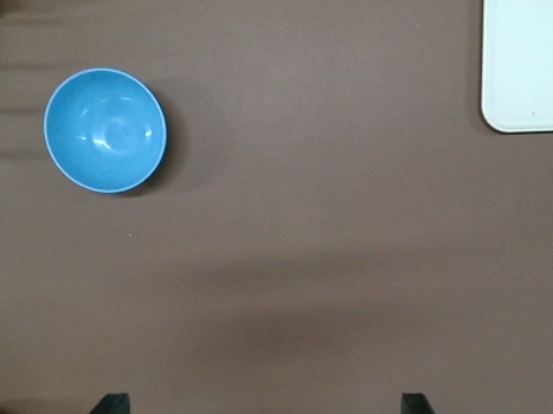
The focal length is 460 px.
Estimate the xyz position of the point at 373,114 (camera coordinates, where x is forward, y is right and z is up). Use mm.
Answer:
(550, 117, 111)

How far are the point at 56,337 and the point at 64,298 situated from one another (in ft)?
0.180

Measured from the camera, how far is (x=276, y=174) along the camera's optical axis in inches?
22.18

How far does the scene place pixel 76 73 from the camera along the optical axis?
1.684 feet

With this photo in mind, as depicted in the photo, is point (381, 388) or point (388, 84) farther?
point (381, 388)

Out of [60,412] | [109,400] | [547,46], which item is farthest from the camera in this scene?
[60,412]

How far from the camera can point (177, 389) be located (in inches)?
23.55

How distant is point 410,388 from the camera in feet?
1.912

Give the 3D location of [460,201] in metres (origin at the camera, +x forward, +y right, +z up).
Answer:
(0.556, 0.226, 0.006)

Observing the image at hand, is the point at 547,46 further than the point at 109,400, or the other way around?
the point at 547,46

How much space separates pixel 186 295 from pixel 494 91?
1.482 ft

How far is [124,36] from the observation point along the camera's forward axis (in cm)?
55.5

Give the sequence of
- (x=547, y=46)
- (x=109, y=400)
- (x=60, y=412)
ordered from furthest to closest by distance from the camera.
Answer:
(x=60, y=412) > (x=547, y=46) > (x=109, y=400)

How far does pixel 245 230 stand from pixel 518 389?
0.415m

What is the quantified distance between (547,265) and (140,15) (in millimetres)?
582

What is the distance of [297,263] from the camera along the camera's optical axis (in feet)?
1.881

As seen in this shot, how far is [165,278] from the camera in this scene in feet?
1.915

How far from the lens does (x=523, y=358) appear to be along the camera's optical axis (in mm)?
572

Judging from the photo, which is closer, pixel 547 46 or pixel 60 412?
pixel 547 46

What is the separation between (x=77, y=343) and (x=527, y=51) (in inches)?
26.20

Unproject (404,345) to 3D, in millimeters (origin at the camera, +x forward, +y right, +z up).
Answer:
(577, 165, -180)

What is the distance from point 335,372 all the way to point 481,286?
0.710ft

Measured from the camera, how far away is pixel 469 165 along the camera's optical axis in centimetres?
55.1
